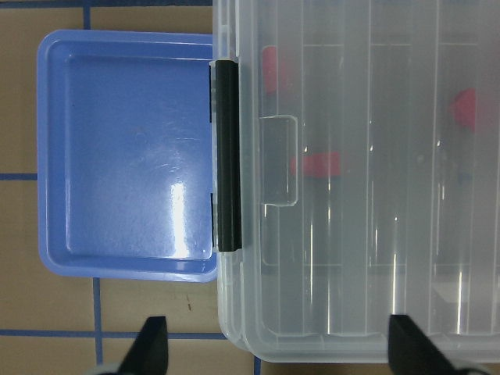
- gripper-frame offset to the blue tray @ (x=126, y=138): 18.9 cm left, 9.1 cm up, 35.9 cm forward.
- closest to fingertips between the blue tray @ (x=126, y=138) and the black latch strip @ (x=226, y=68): The black latch strip.
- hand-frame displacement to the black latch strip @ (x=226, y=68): 3.5 cm left, 14.8 cm up, 18.3 cm forward.
